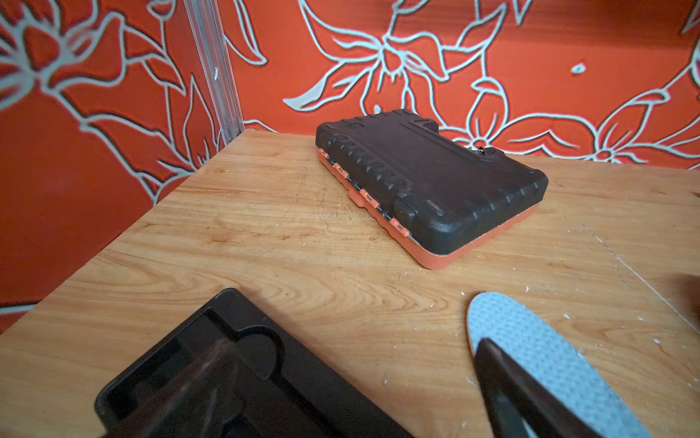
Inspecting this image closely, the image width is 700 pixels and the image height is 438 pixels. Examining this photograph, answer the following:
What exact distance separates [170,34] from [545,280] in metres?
0.577

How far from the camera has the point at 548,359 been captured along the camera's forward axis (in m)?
0.182

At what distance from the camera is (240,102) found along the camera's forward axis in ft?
1.650

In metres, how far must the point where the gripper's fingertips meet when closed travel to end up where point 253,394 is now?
0.088

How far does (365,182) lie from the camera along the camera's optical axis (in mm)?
288

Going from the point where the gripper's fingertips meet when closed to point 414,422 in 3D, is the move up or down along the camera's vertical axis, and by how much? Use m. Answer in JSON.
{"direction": "down", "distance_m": 0.073}

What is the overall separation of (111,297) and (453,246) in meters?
0.303

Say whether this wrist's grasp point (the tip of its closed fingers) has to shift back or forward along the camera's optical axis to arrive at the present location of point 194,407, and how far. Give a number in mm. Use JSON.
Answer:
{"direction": "back", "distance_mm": 20}

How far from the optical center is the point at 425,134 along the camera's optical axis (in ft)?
1.178

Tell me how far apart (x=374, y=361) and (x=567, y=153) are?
54.3 centimetres

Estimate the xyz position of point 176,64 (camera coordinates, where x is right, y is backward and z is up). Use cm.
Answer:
(-28.0, -38.6, 21.8)

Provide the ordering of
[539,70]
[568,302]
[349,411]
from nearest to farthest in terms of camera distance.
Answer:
1. [349,411]
2. [568,302]
3. [539,70]

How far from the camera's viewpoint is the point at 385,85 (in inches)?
17.87

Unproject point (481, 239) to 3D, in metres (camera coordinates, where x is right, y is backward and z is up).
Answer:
(0.132, -0.254, -0.027)

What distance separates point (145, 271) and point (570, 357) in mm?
366

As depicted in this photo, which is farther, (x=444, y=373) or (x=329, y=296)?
(x=329, y=296)

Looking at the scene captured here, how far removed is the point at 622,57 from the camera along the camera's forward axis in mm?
391

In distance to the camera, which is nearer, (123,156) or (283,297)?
(283,297)

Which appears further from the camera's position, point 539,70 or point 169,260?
point 539,70

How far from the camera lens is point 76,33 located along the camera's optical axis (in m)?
0.260

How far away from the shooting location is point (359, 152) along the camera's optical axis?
0.308 metres

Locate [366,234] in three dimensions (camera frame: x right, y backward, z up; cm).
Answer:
(1.4, -28.2, -2.4)

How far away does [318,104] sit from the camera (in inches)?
19.21

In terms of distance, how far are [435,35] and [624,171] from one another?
0.392 m

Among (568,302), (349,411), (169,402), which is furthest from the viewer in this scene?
(568,302)

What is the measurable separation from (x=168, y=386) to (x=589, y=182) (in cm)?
54.0

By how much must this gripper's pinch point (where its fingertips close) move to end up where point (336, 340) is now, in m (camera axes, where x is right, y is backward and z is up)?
(-0.014, -0.096, -0.043)
